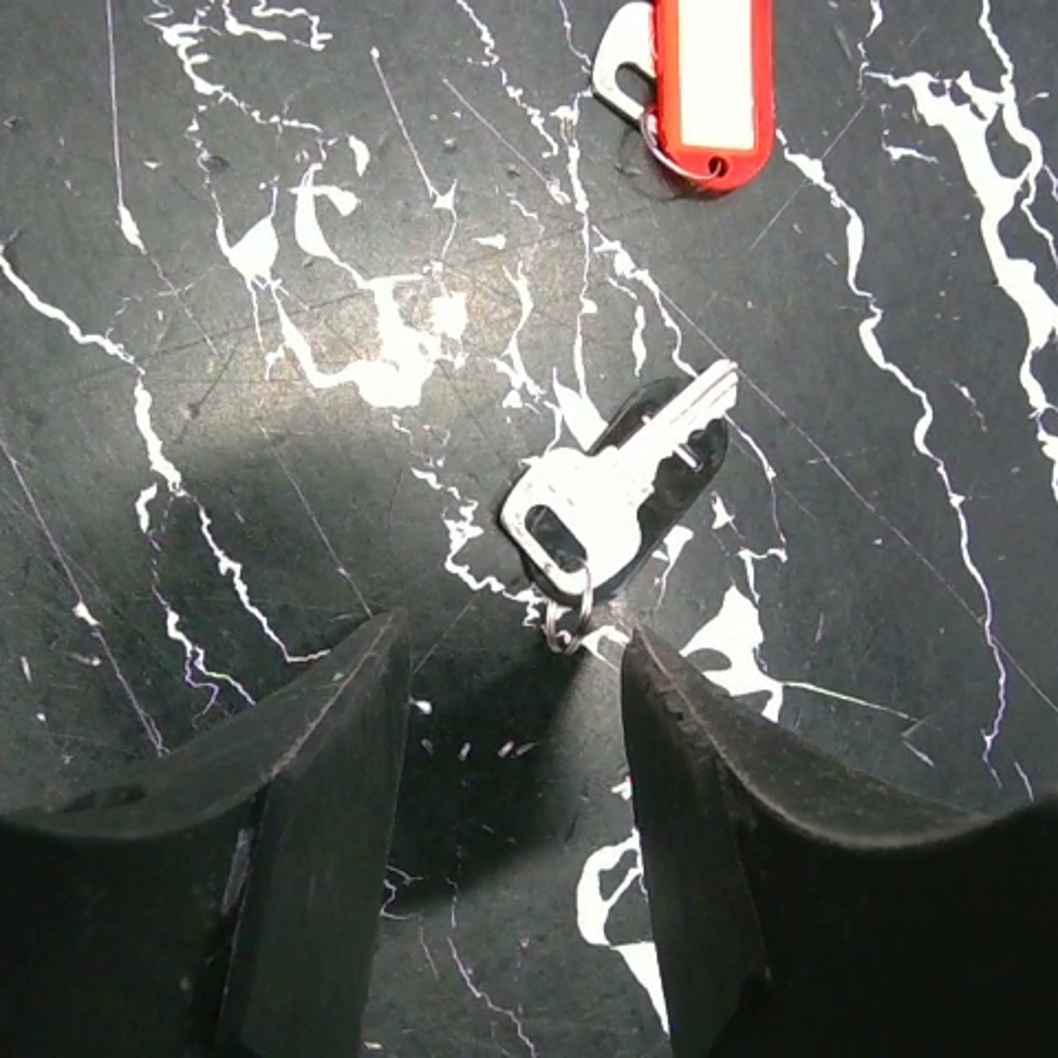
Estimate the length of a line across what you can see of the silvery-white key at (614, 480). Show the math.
True size ≈ 5.2 cm
Endpoints: (533, 561), (730, 365)
Size in pixels = √((730 - 533)² + (561 - 365)²) = 278 px
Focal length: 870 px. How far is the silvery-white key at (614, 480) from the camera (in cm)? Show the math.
Depth = focal length · true size / size in pixels = 870 · 5.2 / 278 = 16.3 cm
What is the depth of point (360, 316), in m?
0.148
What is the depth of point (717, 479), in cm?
16.7
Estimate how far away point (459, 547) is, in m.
0.155
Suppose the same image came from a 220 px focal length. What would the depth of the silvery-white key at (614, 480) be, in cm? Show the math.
Depth = focal length · true size / size in pixels = 220 · 5.2 / 278 = 4.1 cm
